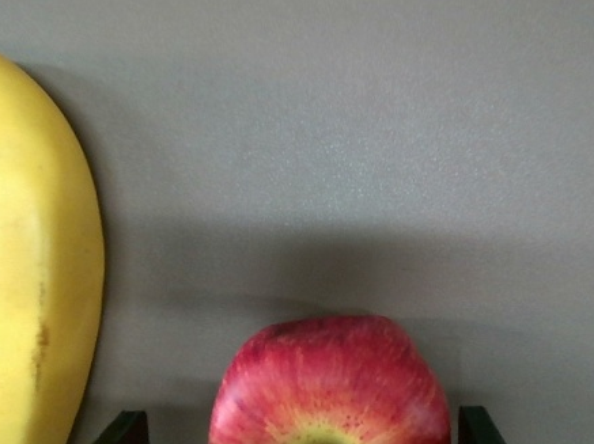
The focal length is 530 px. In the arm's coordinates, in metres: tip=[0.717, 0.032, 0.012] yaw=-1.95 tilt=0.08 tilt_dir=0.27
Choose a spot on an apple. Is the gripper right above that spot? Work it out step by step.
Apple: pixel (329, 433)
Spot straight below the gripper: (306, 420)
Offset right in the image ~ 0.010 m
Offset up in the image ~ 0.013 m (measured in the arm's xy plane; from this camera angle, the point appears below the landing spot)
Image right, in the arm's axes = (cos(yaw), sin(yaw)) = (cos(-1.95), sin(-1.95)) = (-0.370, -0.929)
Image up, in the arm's axes = (-sin(yaw), cos(yaw)) = (0.929, -0.370)
Move = offset right * image right + offset up * image up = 0.010 * (-0.370, -0.929) + 0.013 * (0.929, -0.370) = (0.008, -0.014) m
Goal = tip + move = (0.717, 0.032) + (0.008, -0.014) = (0.725, 0.018) m
Length of the move = sqrt(0.008**2 + (-0.014)**2) = 0.016 m
Lined up (within 0.02 m)? 0.016 < 0.02, so yes
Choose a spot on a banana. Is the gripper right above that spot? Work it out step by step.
Banana: pixel (15, 283)
Spot straight below the gripper: (306, 420)
Offset right in the image ~ -0.083 m
Offset up in the image ~ 0.047 m
Image right, in the arm's axes = (cos(yaw), sin(yaw)) = (cos(-1.95), sin(-1.95)) = (-0.370, -0.929)
Image up, in the arm's axes = (-sin(yaw), cos(yaw)) = (0.929, -0.370)
Move = offset right * image right + offset up * image up = -0.083 * (-0.370, -0.929) + 0.047 * (0.929, -0.370) = (0.074, 0.060) m
Goal = tip + move = (0.717, 0.032) + (0.074, 0.060) = (0.791, 0.092) m
Length of the move = sqrt(0.074**2 + 0.060**2) = 0.095 m
Lined up (within 0.02 m)? 0.095 >= 0.02, so no
